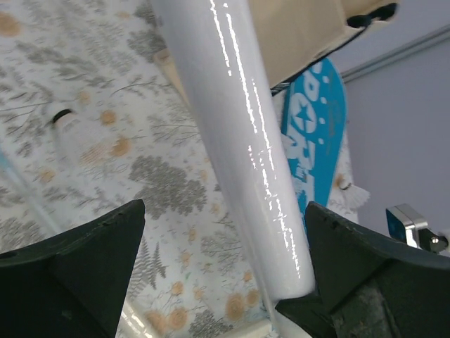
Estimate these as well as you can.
If the gripper moved sideways into the white shuttlecock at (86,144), which side of the gripper, left or right, would trail behind the contact, as the camera sees it?
=> Right.
To push the fern-print cloth at (81,53) off the nearer of the photo's left and right edges, which side of it do I poke, right or left?
=> Right.
